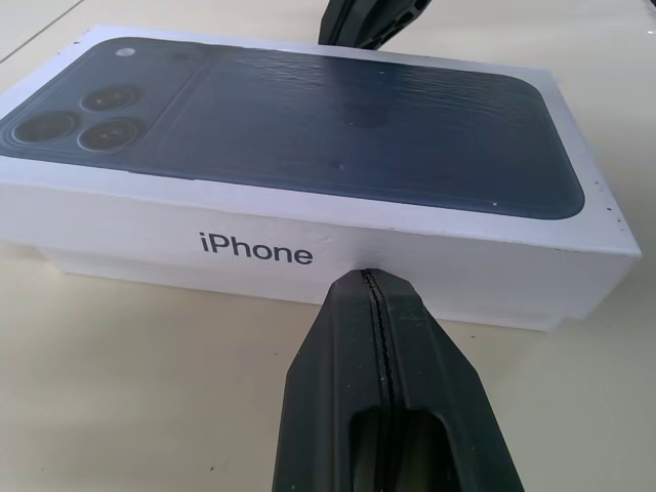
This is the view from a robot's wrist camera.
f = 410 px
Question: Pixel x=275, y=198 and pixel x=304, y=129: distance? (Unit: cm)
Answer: about 2.9 centimetres

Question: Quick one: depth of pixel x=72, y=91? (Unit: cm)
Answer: about 12.3 centimetres

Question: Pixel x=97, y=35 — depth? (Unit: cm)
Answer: about 15.1 centimetres

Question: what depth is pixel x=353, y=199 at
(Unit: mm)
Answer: about 92 millimetres

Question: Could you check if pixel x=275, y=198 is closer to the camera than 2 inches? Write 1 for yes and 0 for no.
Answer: 0

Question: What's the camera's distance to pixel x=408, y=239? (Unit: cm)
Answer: about 8.9 centimetres

